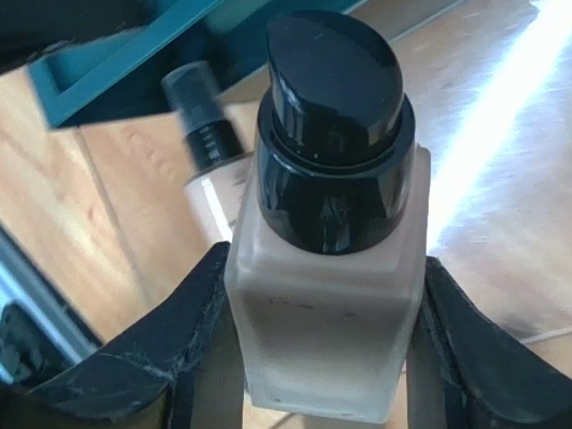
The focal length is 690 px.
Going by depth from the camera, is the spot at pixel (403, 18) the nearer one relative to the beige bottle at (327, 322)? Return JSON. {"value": false}
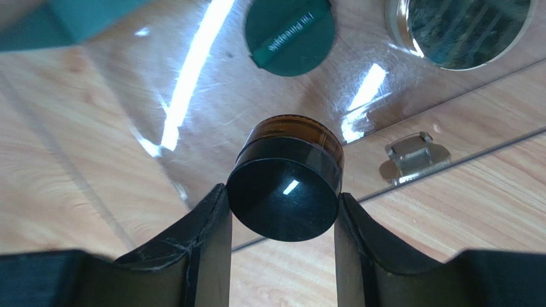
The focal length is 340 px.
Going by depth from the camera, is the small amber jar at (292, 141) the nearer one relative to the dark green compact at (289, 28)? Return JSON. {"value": true}
